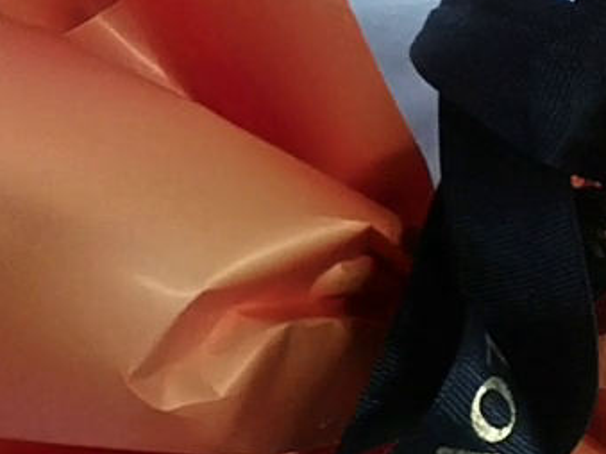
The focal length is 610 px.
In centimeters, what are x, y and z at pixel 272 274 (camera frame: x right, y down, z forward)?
(-0.5, 0.7, 9.4)

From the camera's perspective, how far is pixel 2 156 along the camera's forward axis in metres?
0.078

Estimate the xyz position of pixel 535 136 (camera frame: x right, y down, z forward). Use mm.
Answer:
(36, -14, 89)

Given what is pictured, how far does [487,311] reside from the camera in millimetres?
97

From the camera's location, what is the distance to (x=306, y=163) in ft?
0.357

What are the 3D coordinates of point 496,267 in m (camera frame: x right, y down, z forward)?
(0.031, 0.007, 0.096)

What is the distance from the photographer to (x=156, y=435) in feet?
0.298

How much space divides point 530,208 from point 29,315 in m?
0.077

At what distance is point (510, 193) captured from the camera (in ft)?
0.309

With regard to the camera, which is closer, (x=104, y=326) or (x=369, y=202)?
(x=104, y=326)

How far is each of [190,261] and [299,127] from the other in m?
0.039

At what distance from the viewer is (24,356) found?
0.263 feet

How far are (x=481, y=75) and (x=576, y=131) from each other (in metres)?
0.019

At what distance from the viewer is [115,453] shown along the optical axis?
0.109 metres

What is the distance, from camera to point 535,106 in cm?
8.9

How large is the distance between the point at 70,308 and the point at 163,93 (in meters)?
0.039

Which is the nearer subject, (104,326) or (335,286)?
(104,326)

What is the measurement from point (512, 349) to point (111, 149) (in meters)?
0.071

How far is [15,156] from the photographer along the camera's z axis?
79mm

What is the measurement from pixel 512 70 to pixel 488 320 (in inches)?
1.63

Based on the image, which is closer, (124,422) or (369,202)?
(124,422)
